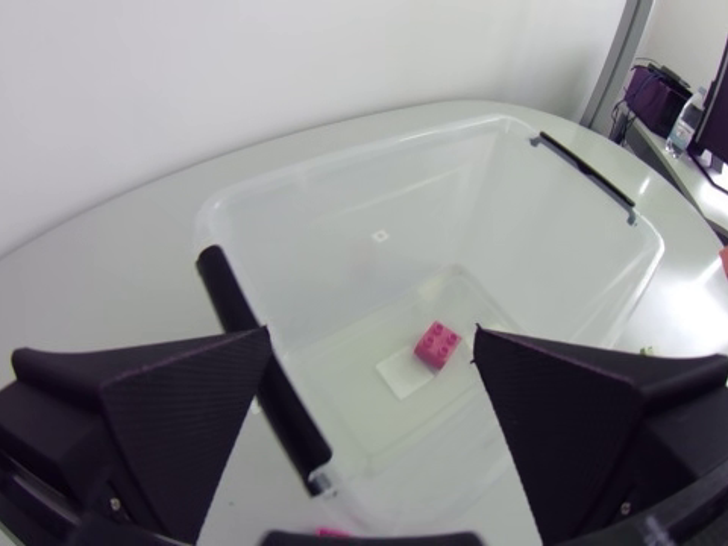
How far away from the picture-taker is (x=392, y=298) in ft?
1.141

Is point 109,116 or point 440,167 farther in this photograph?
point 109,116

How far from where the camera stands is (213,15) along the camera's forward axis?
32.4cm

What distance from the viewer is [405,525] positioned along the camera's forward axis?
0.221m

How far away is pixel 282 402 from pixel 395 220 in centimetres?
19.1

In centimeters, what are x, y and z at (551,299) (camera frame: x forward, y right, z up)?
(31.1, 18.8, -3.0)

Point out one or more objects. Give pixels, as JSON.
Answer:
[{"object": "clear plastic container", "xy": [355, 163]}]

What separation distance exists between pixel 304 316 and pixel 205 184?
0.287 metres

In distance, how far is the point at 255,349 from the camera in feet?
0.321

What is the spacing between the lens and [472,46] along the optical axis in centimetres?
61.0

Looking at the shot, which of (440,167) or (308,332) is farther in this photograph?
(308,332)

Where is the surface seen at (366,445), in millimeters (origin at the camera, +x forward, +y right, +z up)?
(264, 1, -145)

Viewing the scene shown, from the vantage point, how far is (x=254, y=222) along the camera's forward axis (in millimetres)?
194

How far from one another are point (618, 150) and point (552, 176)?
691 millimetres

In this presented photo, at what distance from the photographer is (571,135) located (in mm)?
670

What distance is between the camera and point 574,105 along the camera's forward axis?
1.097m

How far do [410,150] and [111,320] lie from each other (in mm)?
348

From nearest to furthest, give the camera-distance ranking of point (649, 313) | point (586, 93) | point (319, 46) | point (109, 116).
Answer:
point (109, 116)
point (649, 313)
point (319, 46)
point (586, 93)
